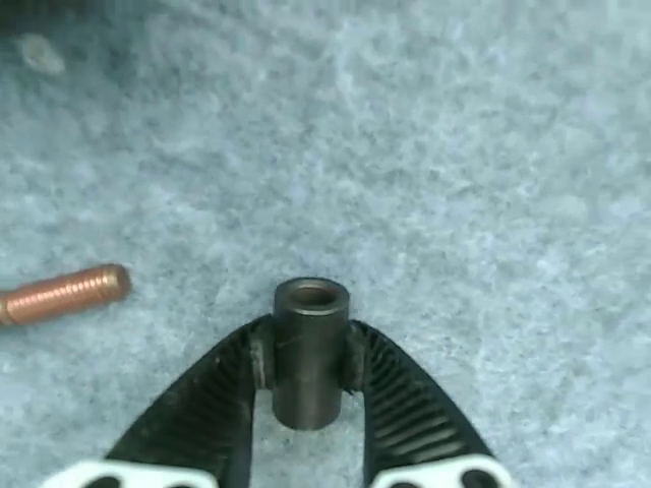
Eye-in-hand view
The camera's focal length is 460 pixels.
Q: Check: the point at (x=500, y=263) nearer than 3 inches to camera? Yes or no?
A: no
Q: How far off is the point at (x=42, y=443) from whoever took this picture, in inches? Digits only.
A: 5.4
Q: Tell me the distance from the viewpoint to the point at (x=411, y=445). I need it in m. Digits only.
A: 0.083
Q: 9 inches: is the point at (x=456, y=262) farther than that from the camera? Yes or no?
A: no
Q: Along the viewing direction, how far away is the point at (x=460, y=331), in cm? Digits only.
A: 12.4
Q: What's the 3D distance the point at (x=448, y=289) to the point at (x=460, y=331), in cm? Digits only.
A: 1.4
